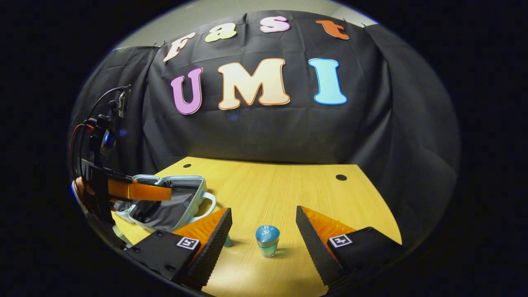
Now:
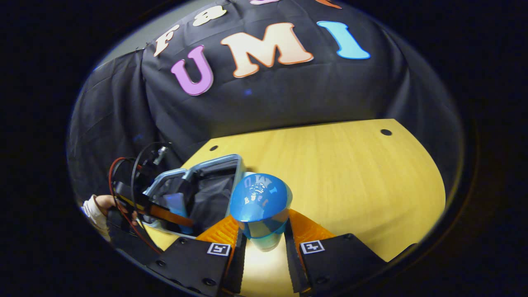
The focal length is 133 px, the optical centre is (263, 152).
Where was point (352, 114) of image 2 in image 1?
[315, 157]
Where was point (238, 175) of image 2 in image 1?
[198, 193]
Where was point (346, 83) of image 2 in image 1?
[315, 128]
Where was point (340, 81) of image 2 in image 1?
[309, 126]
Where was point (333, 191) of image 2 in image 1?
[268, 221]
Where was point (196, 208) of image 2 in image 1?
[159, 210]
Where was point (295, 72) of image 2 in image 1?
[270, 113]
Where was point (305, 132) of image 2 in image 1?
[266, 167]
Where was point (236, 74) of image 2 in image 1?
[220, 105]
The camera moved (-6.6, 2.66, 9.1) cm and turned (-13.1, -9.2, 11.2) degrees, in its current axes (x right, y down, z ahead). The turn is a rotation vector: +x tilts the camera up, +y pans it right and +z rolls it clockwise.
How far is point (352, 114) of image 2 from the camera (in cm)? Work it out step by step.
Same point in image 1: (315, 157)
Lens distortion: too large to triangulate
Estimated depth ≈ 52.0 cm
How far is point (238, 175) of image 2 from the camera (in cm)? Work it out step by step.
Same point in image 1: (198, 193)
Lens distortion: too large to triangulate
Estimated depth ≈ 36.5 cm
